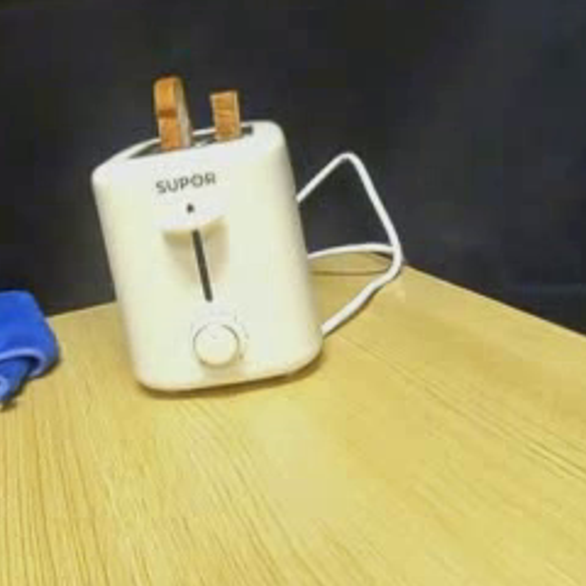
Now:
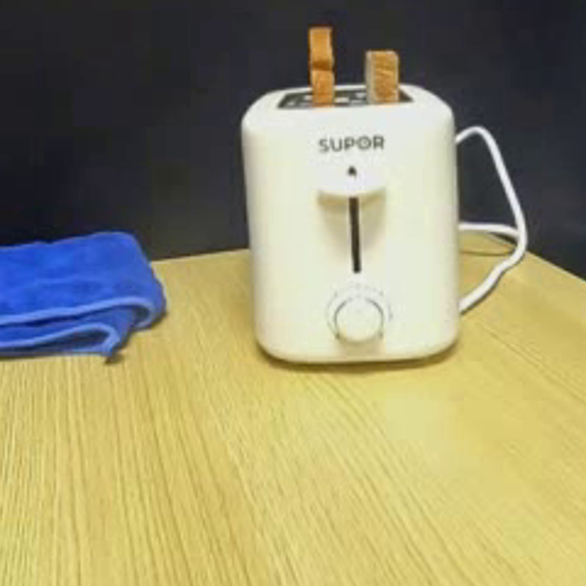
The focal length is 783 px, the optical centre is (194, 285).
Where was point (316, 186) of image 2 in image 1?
[159, 225]
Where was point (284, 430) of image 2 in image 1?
[154, 453]
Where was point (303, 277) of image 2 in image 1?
[161, 310]
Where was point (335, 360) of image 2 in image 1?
[202, 384]
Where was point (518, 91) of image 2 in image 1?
[379, 114]
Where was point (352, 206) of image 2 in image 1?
[196, 240]
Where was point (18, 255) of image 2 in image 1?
out of view
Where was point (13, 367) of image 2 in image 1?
out of view
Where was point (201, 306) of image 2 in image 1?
[92, 351]
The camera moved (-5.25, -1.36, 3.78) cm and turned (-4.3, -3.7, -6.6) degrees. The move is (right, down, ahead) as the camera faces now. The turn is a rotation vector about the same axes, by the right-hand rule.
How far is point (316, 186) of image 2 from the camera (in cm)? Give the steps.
Same point in image 1: (159, 225)
Lens distortion: too large to triangulate
Estimated depth ≈ 44.0 cm
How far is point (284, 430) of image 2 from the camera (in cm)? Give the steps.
Same point in image 1: (154, 453)
Lens distortion: too large to triangulate
Estimated depth ≈ 41.1 cm
